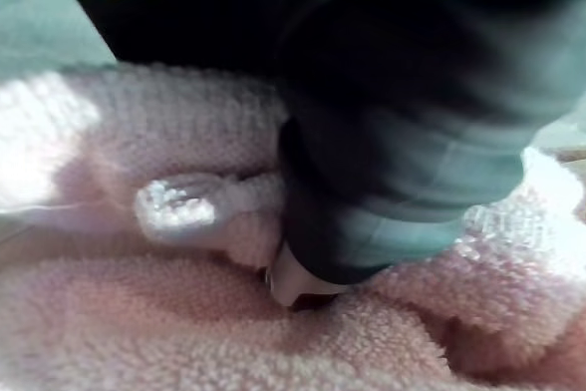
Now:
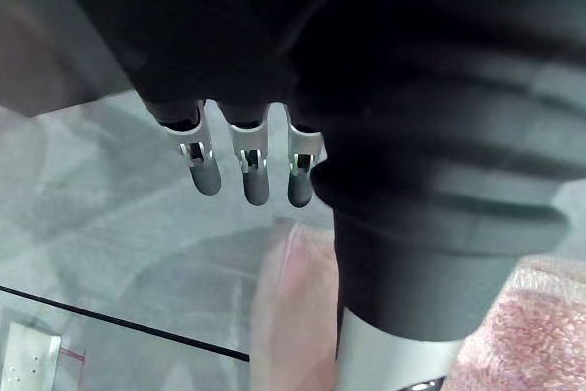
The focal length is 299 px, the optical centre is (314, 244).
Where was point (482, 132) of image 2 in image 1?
moved
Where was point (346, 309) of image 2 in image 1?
on the gripper
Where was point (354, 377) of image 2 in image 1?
moved
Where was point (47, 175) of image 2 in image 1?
out of view
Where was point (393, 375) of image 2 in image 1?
moved
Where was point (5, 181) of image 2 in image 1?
out of view
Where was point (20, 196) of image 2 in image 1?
out of view
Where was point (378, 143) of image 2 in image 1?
on the gripper
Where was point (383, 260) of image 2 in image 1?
on the gripper
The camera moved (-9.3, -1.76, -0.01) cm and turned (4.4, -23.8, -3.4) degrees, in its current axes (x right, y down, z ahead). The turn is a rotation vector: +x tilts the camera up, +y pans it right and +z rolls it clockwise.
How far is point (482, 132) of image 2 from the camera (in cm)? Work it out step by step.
Match in image 1: it moved, so can't triangulate
Depth by eye ≈ 4.5 cm
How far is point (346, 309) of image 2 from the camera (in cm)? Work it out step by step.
Match in image 1: it moves with the camera, so can't triangulate
Depth by eye ≈ 6.7 cm
